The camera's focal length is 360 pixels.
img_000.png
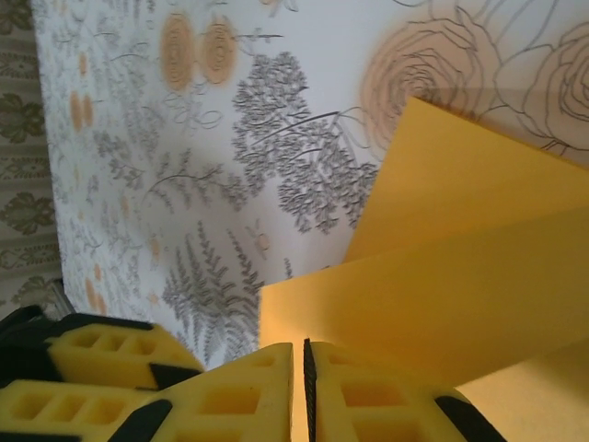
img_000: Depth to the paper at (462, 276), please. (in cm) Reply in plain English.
The picture puts the paper at (462, 276) at a depth of 8.1 centimetres.
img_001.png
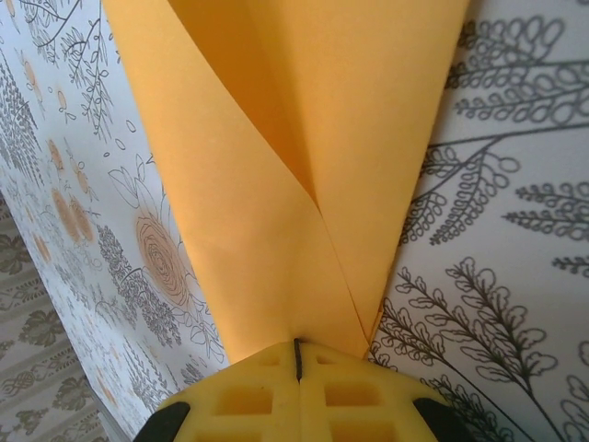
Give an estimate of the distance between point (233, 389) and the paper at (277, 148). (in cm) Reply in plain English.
Going straight from point (233, 389) to the paper at (277, 148) covers 4.7 centimetres.
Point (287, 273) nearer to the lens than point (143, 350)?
yes
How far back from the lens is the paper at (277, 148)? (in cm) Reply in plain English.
From the viewpoint of this photo, the paper at (277, 148) is 7.0 centimetres away.
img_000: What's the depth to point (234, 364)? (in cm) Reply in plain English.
The depth at point (234, 364) is 7.6 centimetres.
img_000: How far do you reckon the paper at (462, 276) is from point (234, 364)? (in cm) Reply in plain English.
The actual distance between the paper at (462, 276) and point (234, 364) is close to 5.4 centimetres.
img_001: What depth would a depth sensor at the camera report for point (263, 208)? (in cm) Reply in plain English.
The camera's distance to point (263, 208) comes out to 7.7 centimetres.
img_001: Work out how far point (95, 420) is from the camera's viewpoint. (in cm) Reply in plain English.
The z-distance from the camera to point (95, 420) is 68.8 centimetres.
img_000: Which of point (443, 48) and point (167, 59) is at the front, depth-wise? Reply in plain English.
Point (443, 48) and point (167, 59) differ in depth, and the closer of them is point (443, 48).
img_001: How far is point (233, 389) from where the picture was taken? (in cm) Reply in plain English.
The distance from the camera to point (233, 389) is 6.9 centimetres.
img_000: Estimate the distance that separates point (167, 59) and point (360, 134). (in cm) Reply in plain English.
Between point (167, 59) and point (360, 134), the distance is 14.1 centimetres.
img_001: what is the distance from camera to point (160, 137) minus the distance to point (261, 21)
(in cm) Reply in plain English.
Point (160, 137) is farther from the camera than point (261, 21) by 2.6 centimetres.
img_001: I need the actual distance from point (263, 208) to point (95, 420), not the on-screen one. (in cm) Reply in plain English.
Taking depth into account, point (263, 208) and point (95, 420) are 82.0 centimetres apart.
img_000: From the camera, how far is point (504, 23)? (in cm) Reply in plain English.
Point (504, 23) is at a depth of 8.4 centimetres.
